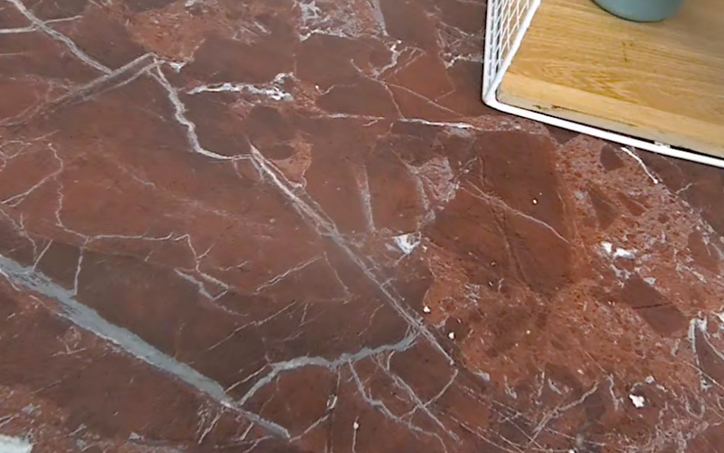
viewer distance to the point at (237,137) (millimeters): 300
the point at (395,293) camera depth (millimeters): 273
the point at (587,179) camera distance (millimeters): 320
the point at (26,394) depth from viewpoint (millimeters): 232
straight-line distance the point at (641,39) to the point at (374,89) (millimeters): 184
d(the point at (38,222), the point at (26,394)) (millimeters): 72
